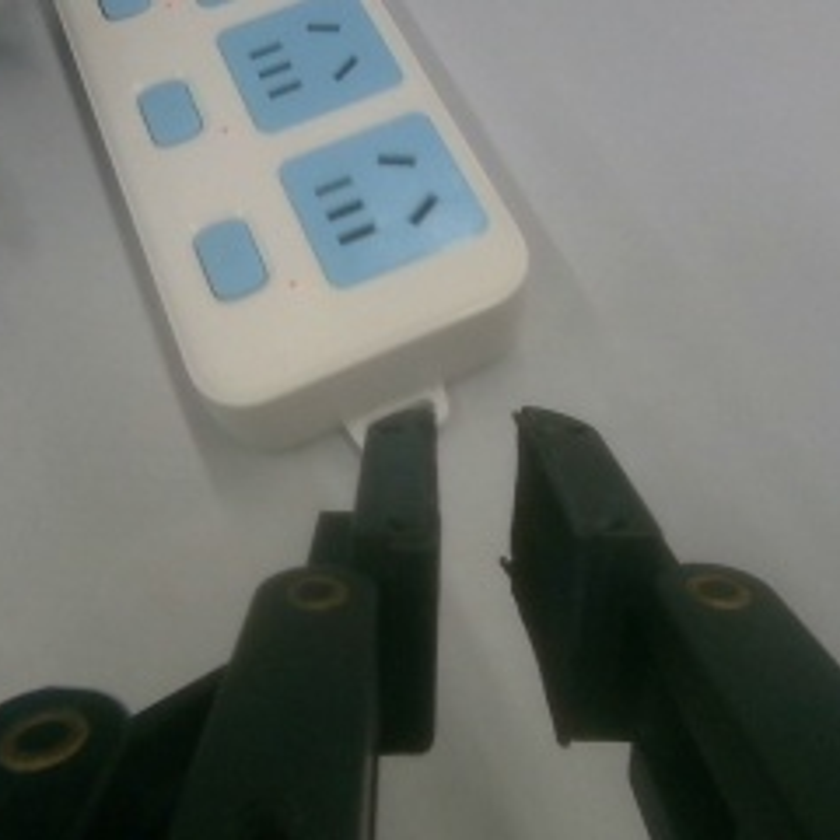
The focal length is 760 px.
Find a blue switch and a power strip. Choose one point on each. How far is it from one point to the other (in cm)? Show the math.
Blue switch: pixel (225, 246), depth: about 15.4 cm
Power strip: pixel (334, 246), depth: about 15.3 cm
Offset in the image plane: about 2.2 cm
Depth offset = 15.4 - 15.3 = 0.1 cm
Straight-line distance = sqrt(offset in the image plane^2 + depth offset^2) = sqrt(2.2^2 + 0.1^2) = 2.2 cm
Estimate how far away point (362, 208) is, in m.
0.156
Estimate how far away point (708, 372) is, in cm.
17.3
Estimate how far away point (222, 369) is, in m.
0.146
